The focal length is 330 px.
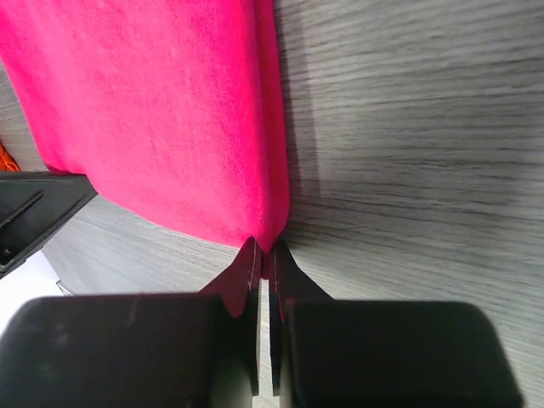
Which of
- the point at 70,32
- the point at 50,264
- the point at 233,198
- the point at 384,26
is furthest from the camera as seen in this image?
the point at 50,264

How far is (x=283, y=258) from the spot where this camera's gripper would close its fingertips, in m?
0.04

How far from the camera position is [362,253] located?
0.12 meters

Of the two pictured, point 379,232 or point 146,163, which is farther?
point 146,163

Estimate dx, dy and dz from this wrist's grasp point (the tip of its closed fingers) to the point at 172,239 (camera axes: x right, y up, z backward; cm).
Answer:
(-6.6, -0.6, -7.7)

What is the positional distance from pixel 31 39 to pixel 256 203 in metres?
0.17

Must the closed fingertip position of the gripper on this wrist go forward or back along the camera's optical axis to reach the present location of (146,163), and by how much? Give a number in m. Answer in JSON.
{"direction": "forward", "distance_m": 0.020}

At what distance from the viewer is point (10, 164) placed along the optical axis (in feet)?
1.31

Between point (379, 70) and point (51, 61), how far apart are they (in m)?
0.18

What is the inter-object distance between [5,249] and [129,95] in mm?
153

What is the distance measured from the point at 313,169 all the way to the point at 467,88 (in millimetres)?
54

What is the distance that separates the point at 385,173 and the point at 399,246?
0.03m

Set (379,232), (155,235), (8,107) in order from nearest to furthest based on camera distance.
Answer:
(379,232)
(155,235)
(8,107)

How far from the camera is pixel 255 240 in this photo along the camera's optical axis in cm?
13.4

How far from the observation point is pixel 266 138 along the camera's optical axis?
0.379 feet

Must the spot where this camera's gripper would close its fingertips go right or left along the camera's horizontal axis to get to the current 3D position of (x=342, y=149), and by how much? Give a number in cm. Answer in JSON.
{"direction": "right", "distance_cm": 2.5}

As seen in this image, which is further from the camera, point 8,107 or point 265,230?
point 8,107

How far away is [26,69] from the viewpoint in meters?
0.20

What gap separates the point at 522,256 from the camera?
0.293 ft

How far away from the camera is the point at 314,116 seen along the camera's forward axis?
108 mm

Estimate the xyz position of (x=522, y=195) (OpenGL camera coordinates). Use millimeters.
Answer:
(62, 2, -82)

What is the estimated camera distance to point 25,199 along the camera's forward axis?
8.66 inches

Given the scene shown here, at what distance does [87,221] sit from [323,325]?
36.2cm

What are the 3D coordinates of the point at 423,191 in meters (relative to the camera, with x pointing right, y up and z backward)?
(0.044, 0.004, -0.098)

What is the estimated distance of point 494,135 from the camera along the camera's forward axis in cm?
7.9

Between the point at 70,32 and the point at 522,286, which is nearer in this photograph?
the point at 522,286

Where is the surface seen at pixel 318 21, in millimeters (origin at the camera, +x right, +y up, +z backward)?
(13, 51, -92)
